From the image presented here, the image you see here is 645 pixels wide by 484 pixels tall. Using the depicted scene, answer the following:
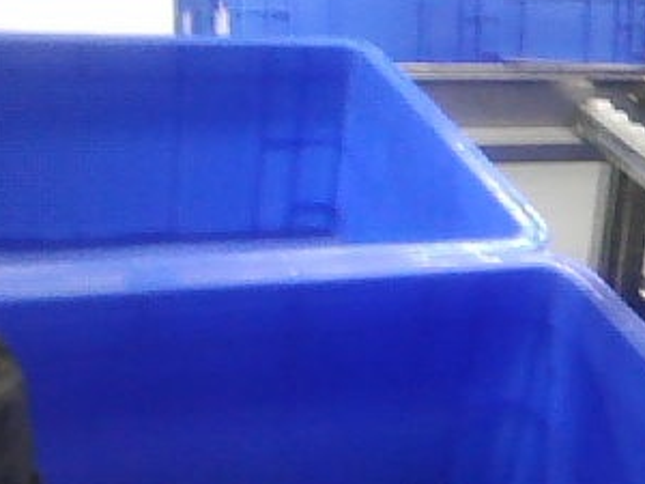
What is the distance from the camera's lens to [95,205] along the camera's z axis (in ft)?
2.561

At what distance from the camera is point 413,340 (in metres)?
0.504

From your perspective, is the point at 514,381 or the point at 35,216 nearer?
the point at 514,381

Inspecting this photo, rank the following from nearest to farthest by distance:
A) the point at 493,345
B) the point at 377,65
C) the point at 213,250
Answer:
the point at 493,345 < the point at 377,65 < the point at 213,250

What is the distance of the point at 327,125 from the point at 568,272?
0.334 meters

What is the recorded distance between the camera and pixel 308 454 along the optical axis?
1.705 feet

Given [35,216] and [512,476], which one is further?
[35,216]

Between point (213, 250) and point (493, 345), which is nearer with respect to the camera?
point (493, 345)

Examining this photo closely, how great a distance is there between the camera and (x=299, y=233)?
82.8 cm

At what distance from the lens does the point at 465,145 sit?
0.622 m

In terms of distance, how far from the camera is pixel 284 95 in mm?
778

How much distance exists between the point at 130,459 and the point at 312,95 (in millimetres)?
367

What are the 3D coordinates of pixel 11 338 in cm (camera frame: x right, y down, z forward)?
(-12.7, 3.9, 44.6)

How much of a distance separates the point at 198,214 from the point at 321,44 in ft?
0.520

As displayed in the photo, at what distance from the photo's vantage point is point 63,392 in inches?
18.28

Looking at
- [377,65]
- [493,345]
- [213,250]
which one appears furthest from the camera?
[213,250]

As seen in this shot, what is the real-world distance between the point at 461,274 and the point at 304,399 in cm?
9.4

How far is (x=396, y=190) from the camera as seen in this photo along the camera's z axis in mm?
694

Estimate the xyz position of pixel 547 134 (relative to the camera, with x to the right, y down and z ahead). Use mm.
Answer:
(269, -129, 1248)

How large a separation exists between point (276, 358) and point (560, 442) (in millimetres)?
146

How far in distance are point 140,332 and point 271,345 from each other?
60 mm

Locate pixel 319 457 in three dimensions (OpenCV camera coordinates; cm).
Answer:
(-0.1, 10.4, 52.3)

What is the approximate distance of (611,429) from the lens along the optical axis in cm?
47.1
